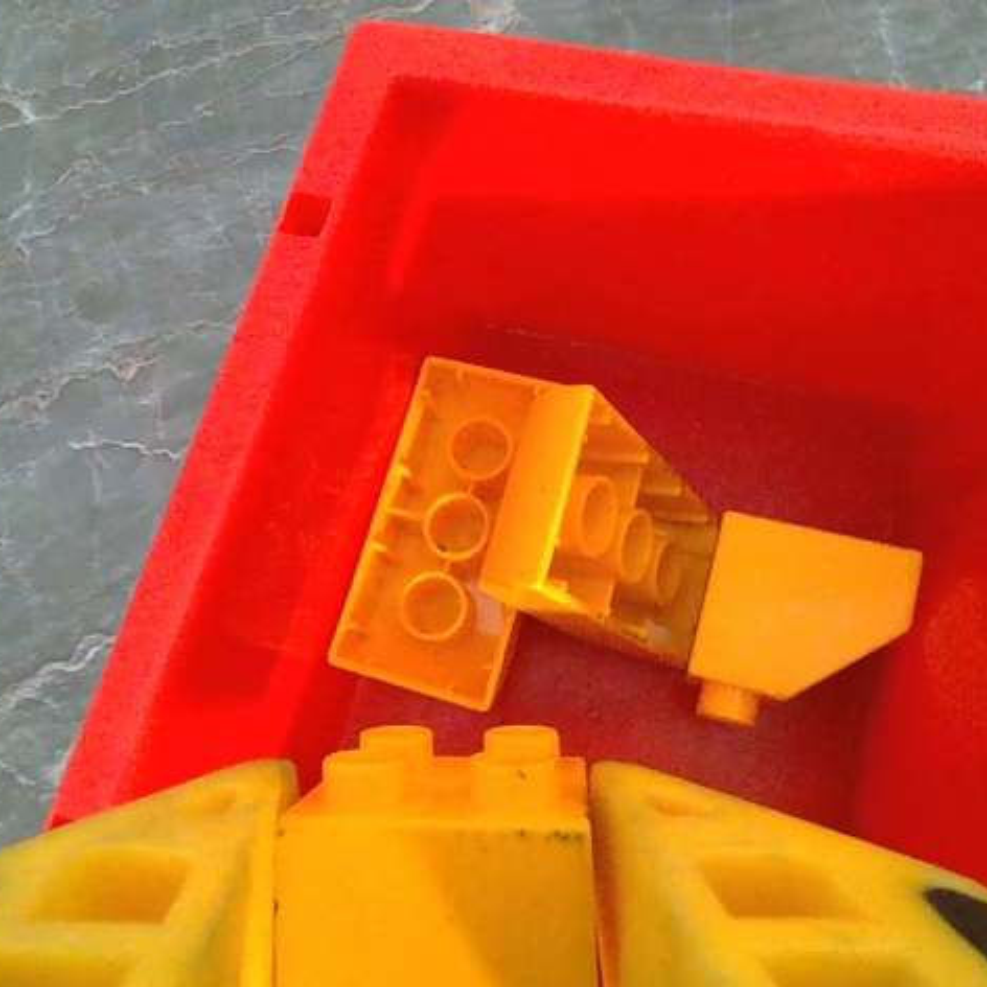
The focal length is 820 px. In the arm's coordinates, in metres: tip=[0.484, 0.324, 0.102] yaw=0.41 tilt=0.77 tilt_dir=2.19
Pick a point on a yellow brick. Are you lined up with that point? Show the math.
Yellow brick: pixel (433, 839)
Where the gripper would land if lowered vertically: (448, 802)
Offset right in the image ~ 0.001 m
Offset up in the image ~ -0.003 m
Image right, in the arm's axes = (cos(yaw), sin(yaw)) = (cos(0.41), sin(0.41)) = (0.917, 0.399)
Image up, in the arm's axes = (-sin(yaw), cos(yaw)) = (-0.399, 0.917)
Move = offset right * image right + offset up * image up = 0.001 * (0.917, 0.399) + (-0.003) * (-0.399, 0.917) = (0.002, -0.002) m
Goal = tip + move = (0.484, 0.324) + (0.002, -0.002) = (0.486, 0.322) m
Length of the move = sqrt(0.002**2 + (-0.002)**2) = 0.003 m
Lined up (within 0.02 m)? 0.003 < 0.02, so yes
